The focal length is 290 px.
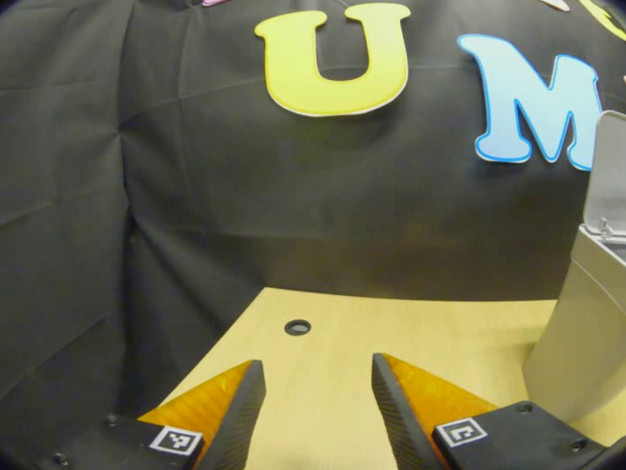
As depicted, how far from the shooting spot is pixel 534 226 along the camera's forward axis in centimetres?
48.8

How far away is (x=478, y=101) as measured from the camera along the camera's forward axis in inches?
18.01

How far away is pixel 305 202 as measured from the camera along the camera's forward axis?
633 millimetres

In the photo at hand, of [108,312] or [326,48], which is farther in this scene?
[108,312]

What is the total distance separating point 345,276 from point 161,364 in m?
0.806

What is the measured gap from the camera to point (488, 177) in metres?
0.503

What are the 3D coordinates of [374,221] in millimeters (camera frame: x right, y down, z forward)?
(134, -33, 604)

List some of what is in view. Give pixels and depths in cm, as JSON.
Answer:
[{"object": "bare counter", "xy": [363, 329], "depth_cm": 57.8}]

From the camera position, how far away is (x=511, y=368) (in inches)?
15.31

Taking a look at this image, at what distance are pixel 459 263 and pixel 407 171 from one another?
0.265m

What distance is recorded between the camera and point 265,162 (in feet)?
2.057

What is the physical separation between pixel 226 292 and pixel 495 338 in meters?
0.727

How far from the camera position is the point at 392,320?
0.600m

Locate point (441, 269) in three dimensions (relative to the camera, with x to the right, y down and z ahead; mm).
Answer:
(296, 89, 596)

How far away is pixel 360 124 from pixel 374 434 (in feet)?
2.128

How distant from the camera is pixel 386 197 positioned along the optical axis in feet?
1.902

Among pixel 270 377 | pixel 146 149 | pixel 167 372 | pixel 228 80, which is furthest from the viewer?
pixel 167 372

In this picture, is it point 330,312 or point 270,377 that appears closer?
point 270,377
